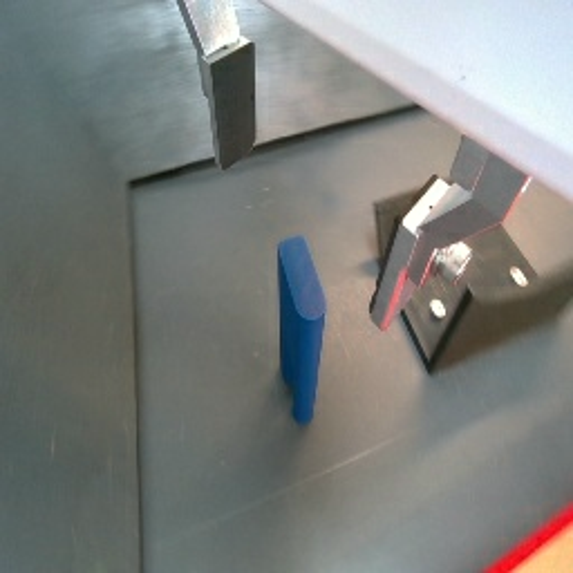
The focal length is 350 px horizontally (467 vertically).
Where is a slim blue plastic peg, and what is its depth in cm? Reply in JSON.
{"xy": [301, 296], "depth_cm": 16.7}
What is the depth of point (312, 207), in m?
0.338
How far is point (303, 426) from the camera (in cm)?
24.2
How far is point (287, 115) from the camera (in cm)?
36.9
